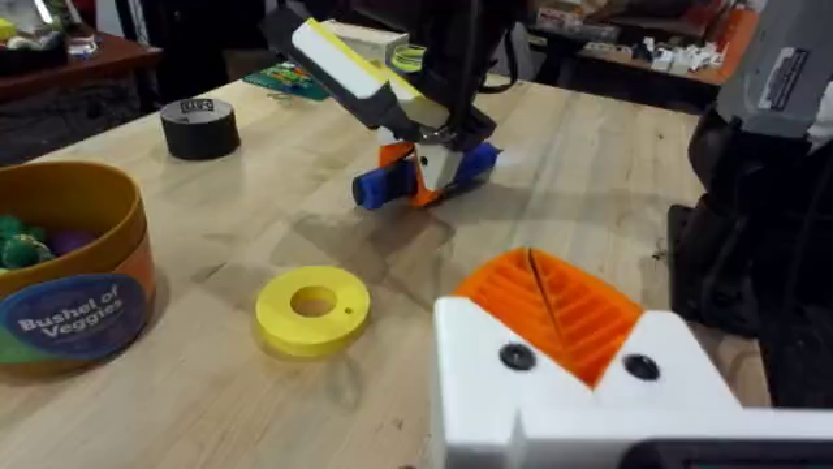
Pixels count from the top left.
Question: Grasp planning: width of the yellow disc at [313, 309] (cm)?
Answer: around 8 cm

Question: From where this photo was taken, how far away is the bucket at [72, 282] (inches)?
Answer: around 11 in

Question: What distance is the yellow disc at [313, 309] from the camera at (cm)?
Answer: around 38 cm

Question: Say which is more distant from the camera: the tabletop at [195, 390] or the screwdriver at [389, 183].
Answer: the screwdriver

